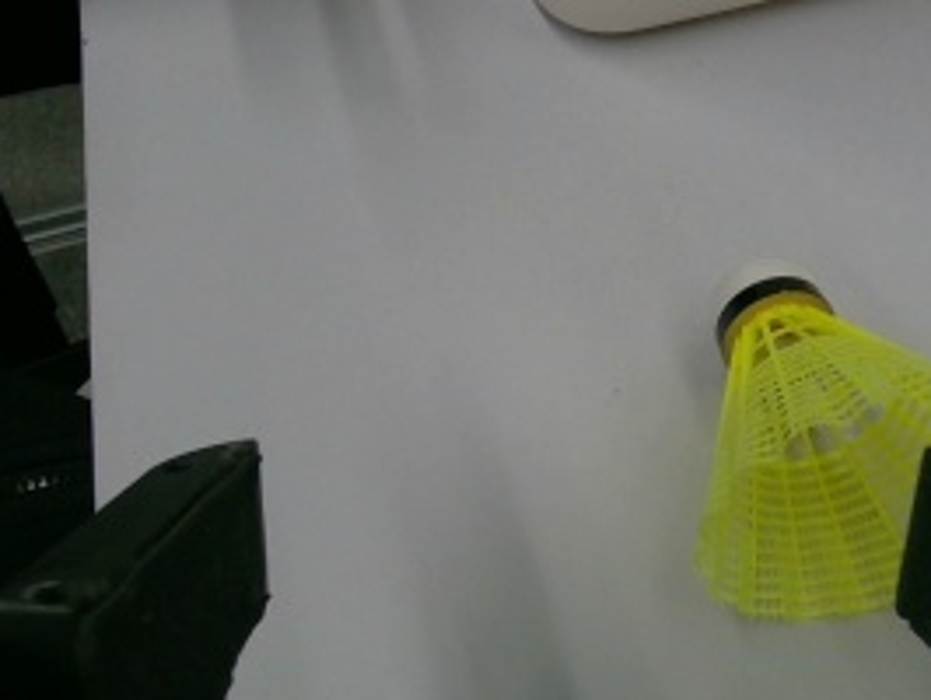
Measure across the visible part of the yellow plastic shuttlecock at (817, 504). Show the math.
Physical size ≈ 6.2 cm
Endpoints: (751, 615), (909, 351)
Size in pixels = √((909 - 751)² + (615 - 351)²) = 308 px
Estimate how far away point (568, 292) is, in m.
0.209
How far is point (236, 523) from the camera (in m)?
0.087
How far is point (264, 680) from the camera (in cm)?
16.4
